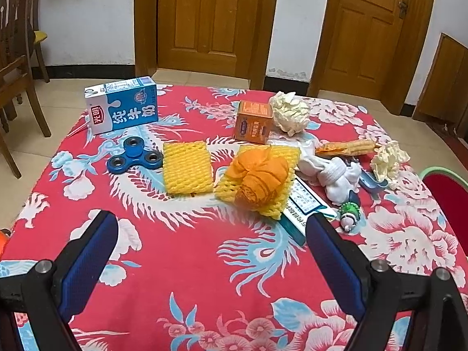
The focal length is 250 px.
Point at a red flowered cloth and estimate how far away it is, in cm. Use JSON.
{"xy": [208, 306], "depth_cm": 17.5}
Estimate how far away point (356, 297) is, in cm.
5.9
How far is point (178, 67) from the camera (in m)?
2.04
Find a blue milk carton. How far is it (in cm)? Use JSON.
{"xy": [119, 103], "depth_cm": 34.3}
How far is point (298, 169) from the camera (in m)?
0.31
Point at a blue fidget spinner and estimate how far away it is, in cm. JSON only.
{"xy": [135, 155], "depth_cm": 30.3}
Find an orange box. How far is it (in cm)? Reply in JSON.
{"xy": [255, 116], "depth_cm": 33.6}
